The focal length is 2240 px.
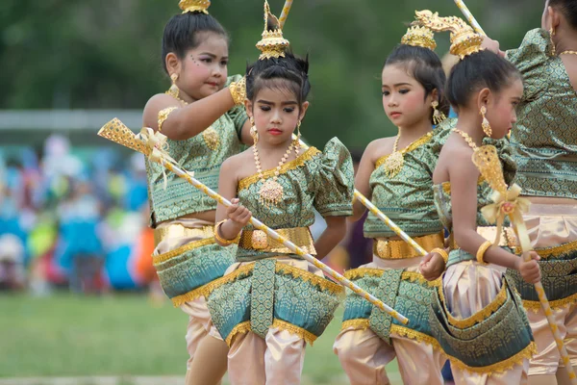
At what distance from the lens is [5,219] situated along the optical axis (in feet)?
114

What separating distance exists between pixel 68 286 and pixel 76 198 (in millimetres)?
1801

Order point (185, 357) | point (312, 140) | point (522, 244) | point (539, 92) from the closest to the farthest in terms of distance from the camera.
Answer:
point (522, 244) < point (539, 92) < point (185, 357) < point (312, 140)

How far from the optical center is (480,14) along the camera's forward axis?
55094 millimetres

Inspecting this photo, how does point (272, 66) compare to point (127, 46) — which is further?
point (127, 46)

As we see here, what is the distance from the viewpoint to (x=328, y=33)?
56.5 metres

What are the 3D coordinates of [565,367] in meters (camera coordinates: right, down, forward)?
(1.20, 0.76, 9.71)

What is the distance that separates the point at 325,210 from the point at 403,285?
60 centimetres

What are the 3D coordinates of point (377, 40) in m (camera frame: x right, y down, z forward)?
(2.23, -3.80, 56.19)

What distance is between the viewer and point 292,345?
31.5ft

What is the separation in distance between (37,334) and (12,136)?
1946 centimetres

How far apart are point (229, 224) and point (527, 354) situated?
1.45 m

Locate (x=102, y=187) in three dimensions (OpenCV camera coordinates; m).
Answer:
(-3.15, -0.09, 37.81)

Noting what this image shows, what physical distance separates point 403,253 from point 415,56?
3.21ft

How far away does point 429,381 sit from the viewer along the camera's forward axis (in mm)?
10414

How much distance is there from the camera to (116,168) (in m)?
40.0

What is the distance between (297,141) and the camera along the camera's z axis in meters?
10.2

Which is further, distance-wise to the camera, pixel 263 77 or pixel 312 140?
pixel 312 140

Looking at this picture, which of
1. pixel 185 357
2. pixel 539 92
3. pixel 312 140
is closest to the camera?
pixel 539 92

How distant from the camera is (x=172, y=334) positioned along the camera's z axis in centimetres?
2387

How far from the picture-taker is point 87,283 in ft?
112

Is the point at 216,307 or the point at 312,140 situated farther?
the point at 312,140

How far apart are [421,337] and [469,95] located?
1.54 m
